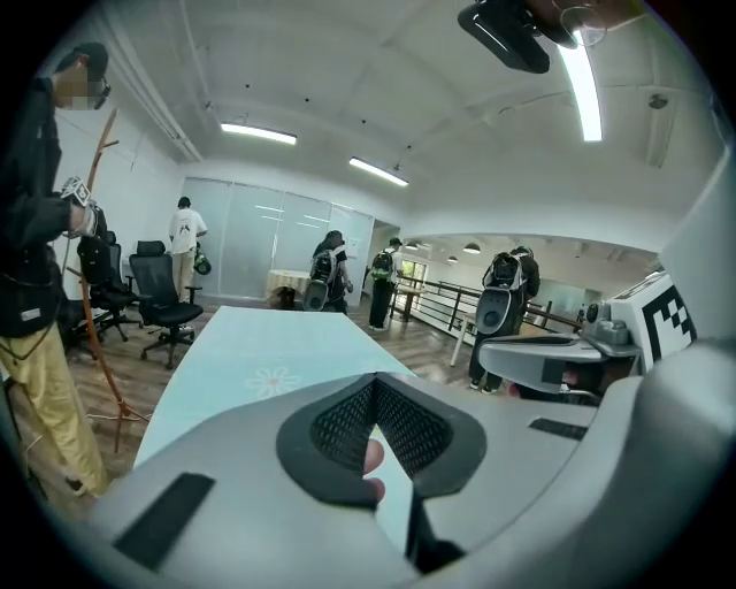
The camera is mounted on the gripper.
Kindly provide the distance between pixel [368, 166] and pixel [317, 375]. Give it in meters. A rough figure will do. 3.2 m
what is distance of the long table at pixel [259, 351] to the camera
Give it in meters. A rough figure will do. 0.6 m
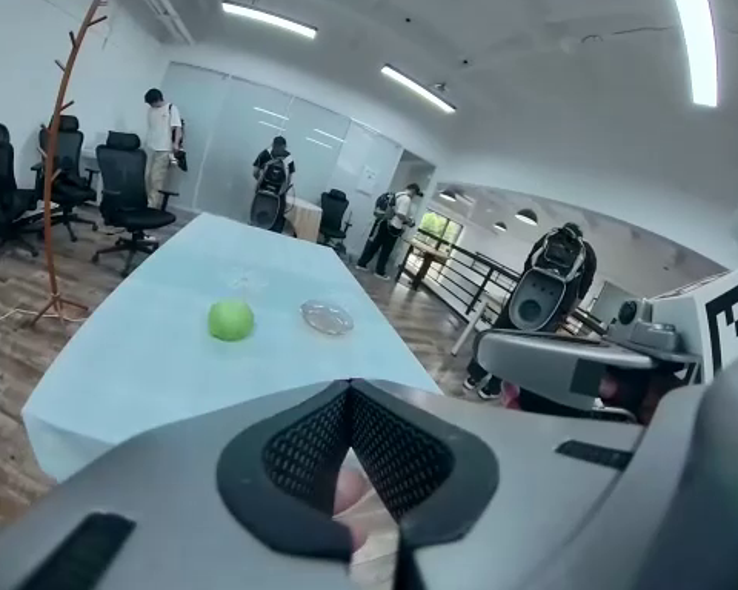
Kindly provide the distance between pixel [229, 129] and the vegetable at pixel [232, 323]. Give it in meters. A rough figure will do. 3.8 m
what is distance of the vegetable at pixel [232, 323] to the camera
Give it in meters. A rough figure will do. 0.4 m
